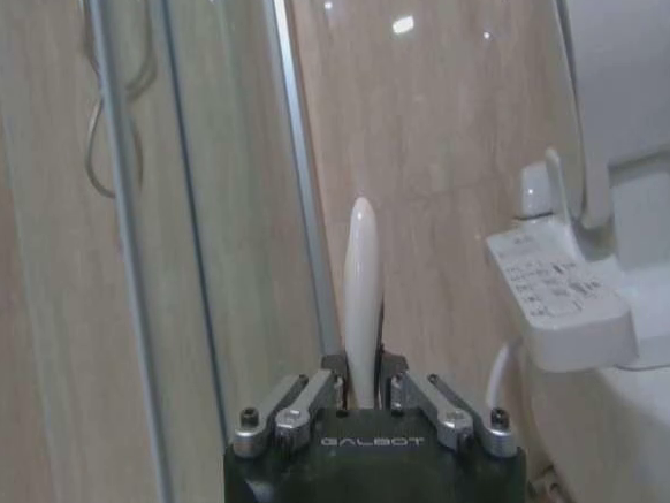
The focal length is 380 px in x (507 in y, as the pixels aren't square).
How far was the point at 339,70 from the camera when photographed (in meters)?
0.788

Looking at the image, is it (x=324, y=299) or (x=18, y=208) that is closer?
(x=324, y=299)

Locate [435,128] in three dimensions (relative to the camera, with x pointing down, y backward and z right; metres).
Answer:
(-0.181, -0.726, 0.197)

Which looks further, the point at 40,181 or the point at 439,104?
the point at 40,181

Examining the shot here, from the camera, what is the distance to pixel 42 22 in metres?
1.102

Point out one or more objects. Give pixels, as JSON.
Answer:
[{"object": "toilet brush", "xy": [363, 295]}]

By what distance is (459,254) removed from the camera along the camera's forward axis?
71.7 cm

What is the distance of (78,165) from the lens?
41.64 inches

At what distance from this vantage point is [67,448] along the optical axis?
3.445 feet

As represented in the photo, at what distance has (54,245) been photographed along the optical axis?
1076 mm

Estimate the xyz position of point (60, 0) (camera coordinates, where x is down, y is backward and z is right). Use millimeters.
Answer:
(-538, -1092, -783)

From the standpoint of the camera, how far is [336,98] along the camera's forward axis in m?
0.787

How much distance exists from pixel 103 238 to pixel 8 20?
0.581 m

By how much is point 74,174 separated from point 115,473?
24.35 inches

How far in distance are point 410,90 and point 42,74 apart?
105.9 centimetres

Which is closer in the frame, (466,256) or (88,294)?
(466,256)

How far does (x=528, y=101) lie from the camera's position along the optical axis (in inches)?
26.95

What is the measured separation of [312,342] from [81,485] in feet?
2.527
